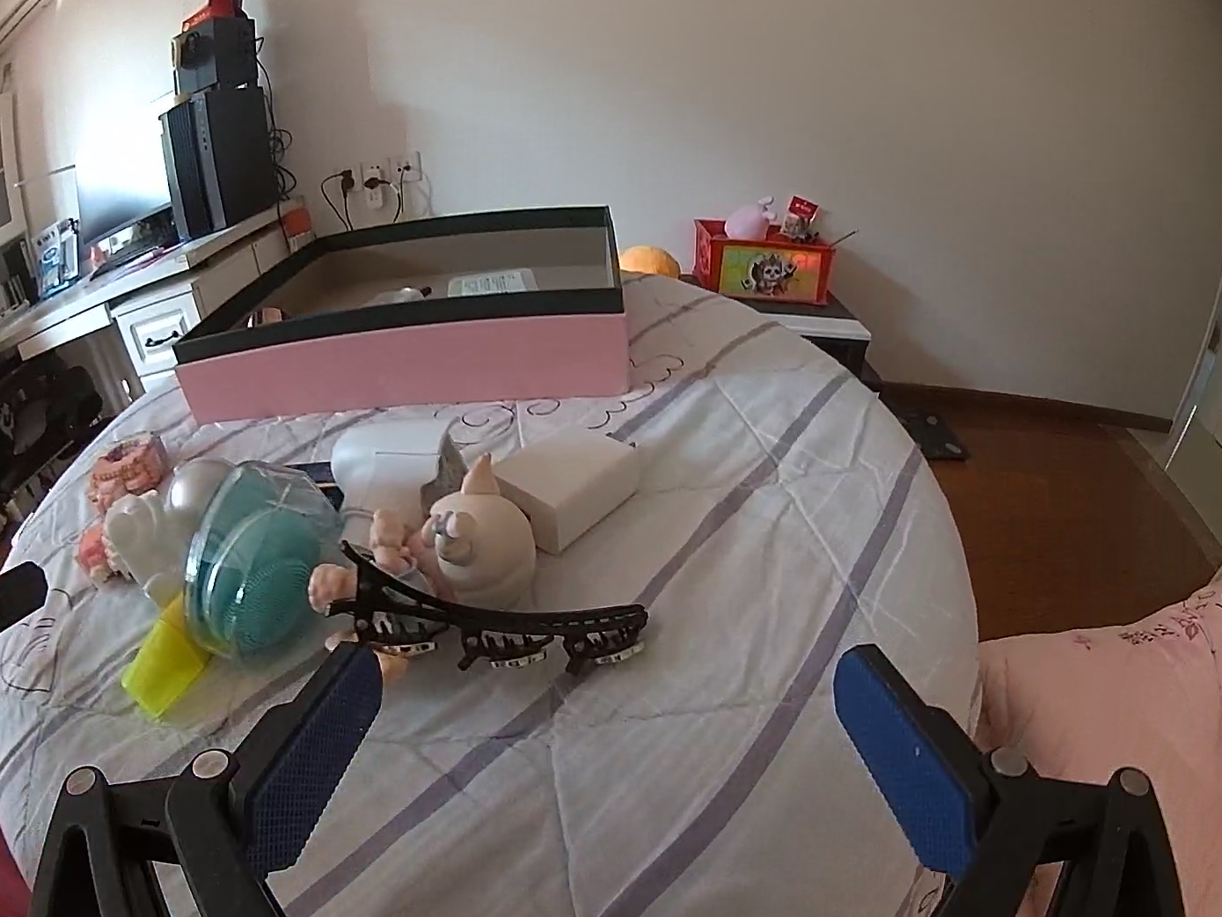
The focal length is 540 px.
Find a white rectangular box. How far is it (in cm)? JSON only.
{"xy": [575, 487], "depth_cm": 19.3}
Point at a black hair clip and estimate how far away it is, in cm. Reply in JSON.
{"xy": [500, 618], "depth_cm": 14.9}
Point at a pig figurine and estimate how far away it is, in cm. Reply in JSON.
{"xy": [483, 539], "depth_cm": 16.0}
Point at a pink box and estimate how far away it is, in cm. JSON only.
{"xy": [404, 355], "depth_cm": 26.5}
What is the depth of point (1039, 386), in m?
1.620
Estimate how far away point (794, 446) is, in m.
0.244
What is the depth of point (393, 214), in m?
1.256
